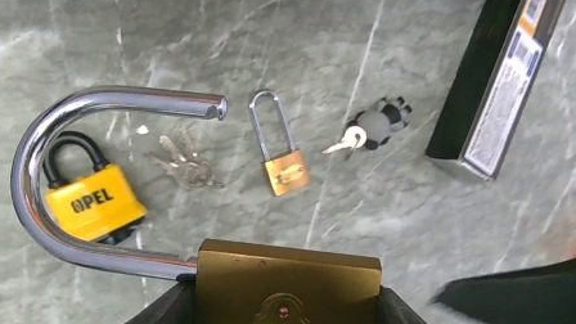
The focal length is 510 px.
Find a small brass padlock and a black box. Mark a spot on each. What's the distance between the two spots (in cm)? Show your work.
Small brass padlock: at (283, 166), depth ≈ 35.9 cm
Black box: at (498, 71), depth ≈ 40.6 cm
Offset in the image plane ≈ 19.1 cm
Depth offset = 40.6 − 35.9 = 4.7 cm
Distance = √(offset in the image plane² + depth offset²) = √(19.1² + 4.7²) = 19.7 cm
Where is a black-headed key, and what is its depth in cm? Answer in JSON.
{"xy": [377, 129], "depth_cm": 38.0}
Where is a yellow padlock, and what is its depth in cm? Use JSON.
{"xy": [93, 199], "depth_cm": 28.5}
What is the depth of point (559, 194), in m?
0.532
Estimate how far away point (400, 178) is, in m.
0.424
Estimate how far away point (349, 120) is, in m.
0.391
